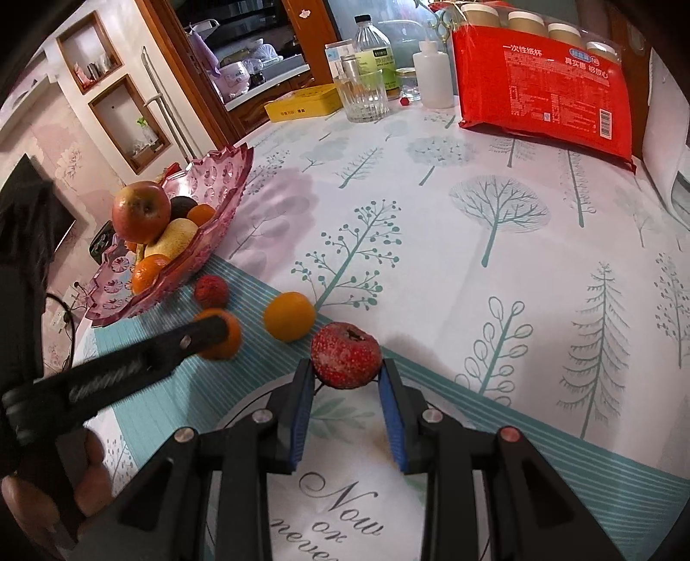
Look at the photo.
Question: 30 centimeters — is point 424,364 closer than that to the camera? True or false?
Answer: True.

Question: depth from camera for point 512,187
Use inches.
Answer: 8.2 inches.

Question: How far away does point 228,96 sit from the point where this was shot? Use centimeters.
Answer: 98.1 centimeters.

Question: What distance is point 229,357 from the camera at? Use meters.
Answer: 0.164 meters.

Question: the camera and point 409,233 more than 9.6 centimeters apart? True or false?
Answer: True.

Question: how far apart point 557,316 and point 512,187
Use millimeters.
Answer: 142 millimeters.

